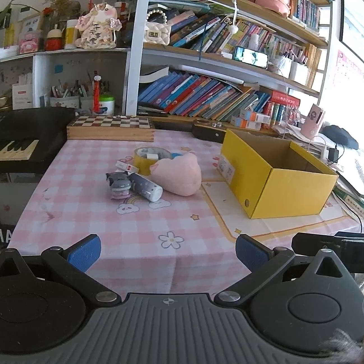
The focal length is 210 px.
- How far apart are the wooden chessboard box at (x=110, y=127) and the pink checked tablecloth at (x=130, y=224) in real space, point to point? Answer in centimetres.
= 38.4
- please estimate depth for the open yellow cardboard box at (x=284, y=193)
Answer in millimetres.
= 383
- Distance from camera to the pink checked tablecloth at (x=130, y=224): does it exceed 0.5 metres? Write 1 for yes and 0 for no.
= 0
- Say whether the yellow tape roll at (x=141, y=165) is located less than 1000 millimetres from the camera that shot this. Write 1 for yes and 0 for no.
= 1
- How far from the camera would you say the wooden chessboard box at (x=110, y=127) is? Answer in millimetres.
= 605
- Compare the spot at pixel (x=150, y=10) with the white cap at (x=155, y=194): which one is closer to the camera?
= white cap at (x=155, y=194)
